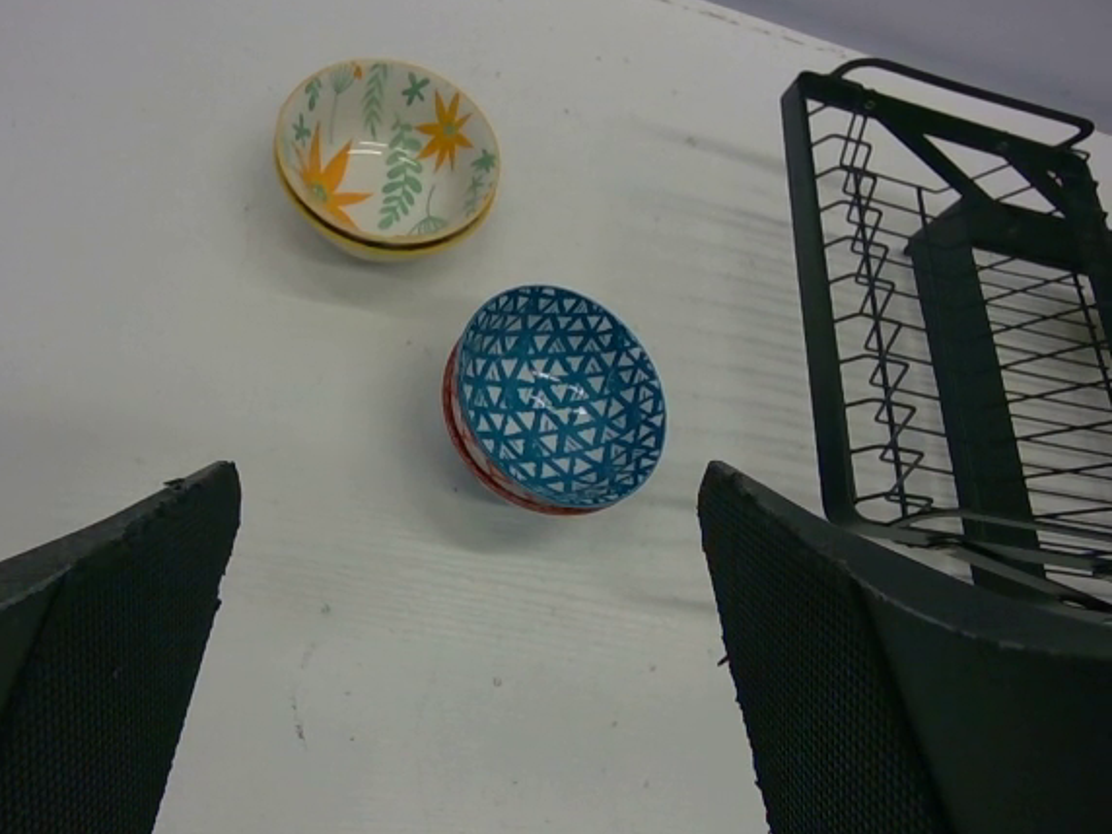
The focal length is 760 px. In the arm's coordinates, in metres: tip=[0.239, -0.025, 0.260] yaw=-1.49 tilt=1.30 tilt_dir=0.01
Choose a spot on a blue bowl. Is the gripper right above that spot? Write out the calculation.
Blue bowl: at (556, 383)
Where the gripper would land: (347, 658)
Gap right in the picture ~ 0.102 m
Gap up in the picture ~ 0.144 m
Picture right, in the arm's axes = (cos(yaw), sin(yaw)) = (cos(-1.49), sin(-1.49)) = (0.081, -0.997)
Picture up, in the arm's axes = (-sin(yaw), cos(yaw)) = (0.997, 0.081)
Move = gap right * picture right + gap up * picture up = 0.102 * (0.081, -0.997) + 0.144 * (0.997, 0.081) = (0.152, -0.090) m
Target = tip + move = (0.239, -0.025) + (0.152, -0.090) = (0.391, -0.115) m
Length of the move = sqrt(0.152**2 + (-0.090)**2) = 0.177 m
Lined up (within 0.02 m)? 0.177 >= 0.02, so no
